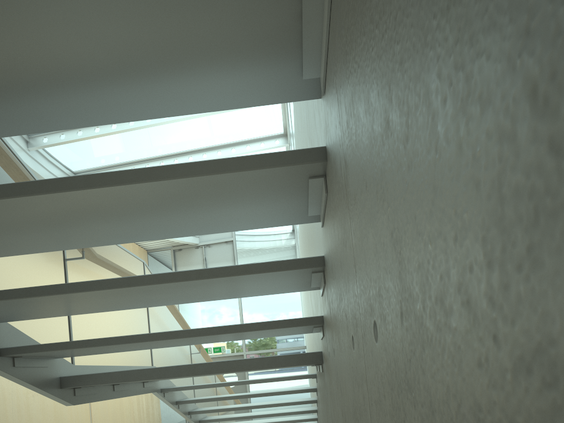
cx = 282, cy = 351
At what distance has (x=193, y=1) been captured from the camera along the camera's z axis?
2.70 ft

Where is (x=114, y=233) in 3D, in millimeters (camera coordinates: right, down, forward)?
(-551, -390, 1544)

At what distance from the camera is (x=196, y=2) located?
0.82 meters

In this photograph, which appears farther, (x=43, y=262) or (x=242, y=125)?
(x=242, y=125)

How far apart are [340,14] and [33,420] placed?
332 inches

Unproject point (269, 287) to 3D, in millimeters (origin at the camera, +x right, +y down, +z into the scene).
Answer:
(-54, -265, 1940)

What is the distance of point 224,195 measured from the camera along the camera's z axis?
1.31 metres

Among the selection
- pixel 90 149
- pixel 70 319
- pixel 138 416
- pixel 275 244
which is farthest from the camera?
pixel 275 244

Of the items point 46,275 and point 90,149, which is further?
point 90,149

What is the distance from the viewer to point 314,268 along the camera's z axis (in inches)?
64.9

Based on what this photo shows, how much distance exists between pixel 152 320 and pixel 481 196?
452cm

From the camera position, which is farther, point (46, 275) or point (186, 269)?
point (186, 269)

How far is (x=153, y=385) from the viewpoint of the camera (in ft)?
14.1

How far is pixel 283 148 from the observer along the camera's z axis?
10.1 metres

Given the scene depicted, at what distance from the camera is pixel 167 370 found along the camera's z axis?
8.73ft

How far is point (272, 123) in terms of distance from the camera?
8.97 m

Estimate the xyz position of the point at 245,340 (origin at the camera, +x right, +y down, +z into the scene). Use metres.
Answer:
(-1.14, -0.34, 14.55)

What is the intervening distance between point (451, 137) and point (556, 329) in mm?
159

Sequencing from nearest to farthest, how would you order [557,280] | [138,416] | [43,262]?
[557,280]
[43,262]
[138,416]

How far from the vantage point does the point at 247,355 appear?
47.6 feet

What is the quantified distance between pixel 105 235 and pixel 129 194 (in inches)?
14.5

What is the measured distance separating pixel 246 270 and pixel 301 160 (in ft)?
1.81

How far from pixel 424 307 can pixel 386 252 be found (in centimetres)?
16
